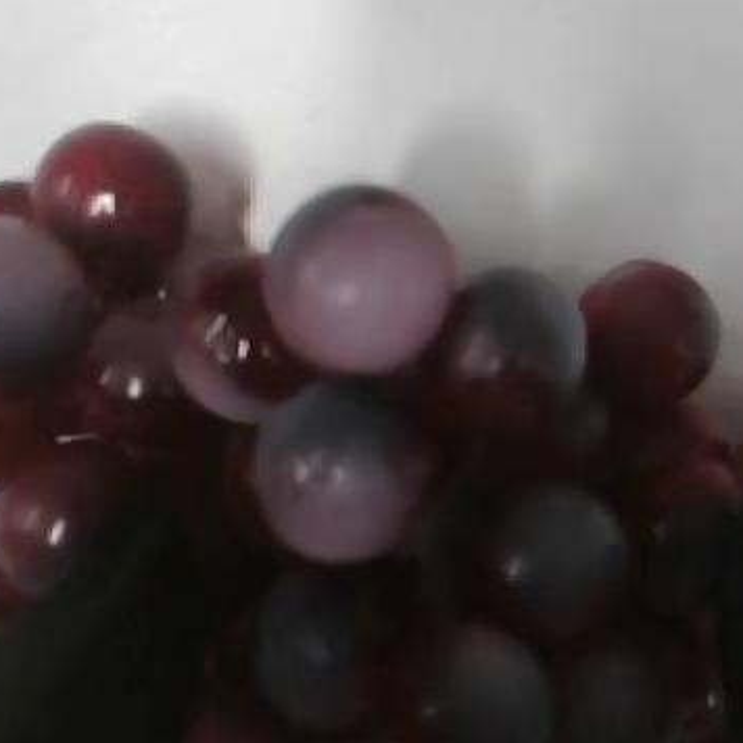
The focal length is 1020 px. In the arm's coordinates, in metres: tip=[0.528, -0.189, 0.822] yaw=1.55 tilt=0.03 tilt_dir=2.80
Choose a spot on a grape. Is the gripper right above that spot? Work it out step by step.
Grape: pixel (343, 478)
Where the gripper would land: (466, 588)
Offset right in the image: about -0.011 m
Offset up in the image: about 0.024 m
Image right, in the arm's axes = (cos(yaw), sin(yaw)) = (cos(1.55), sin(1.55)) = (0.021, 1.000)
Image up, in the arm's axes = (-sin(yaw), cos(yaw)) = (-1.000, 0.021)
Move = offset right * image right + offset up * image up = -0.011 * (0.021, 1.000) + 0.024 * (-1.000, 0.021) = (-0.024, -0.010) m
Goal = tip + move = (0.528, -0.189) + (-0.024, -0.010) = (0.504, -0.199) m
Distance to move = sqrt((-0.024)^2 + (-0.010)^2) = 0.026 m
Lined up (within 0.02 m)? 0.026 >= 0.02, so no
